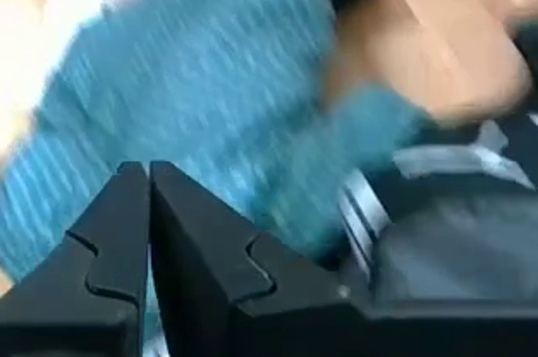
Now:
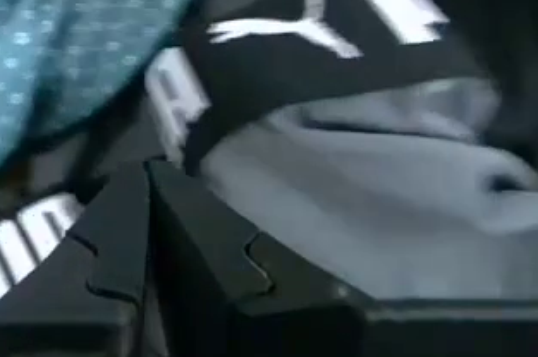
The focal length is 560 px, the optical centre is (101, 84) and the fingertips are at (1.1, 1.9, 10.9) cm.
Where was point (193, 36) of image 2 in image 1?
[378, 176]
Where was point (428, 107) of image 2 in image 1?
out of view
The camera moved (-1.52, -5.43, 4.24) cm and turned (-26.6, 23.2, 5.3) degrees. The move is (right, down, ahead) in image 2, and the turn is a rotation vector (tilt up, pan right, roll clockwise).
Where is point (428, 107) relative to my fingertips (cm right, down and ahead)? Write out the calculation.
Match in image 1: out of view, so can't triangulate
Estimated depth ≈ 12.5 cm
Right of the camera = (x − centre x) × depth ÷ focal length = (428 − 101) × 12.5 ÷ 560 = 7.3 cm
Down from the camera = (y − centre y) × depth ÷ focal length = (107 − 84) × 12.5 ÷ 560 = 0.5 cm
Offset = (right, down, depth) − fingertips = (7.3, 0.5, 12.5) − (1.1, 1.9, 10.9) = (6.2, -1.4, 1.6) cm
Between the fingers? no
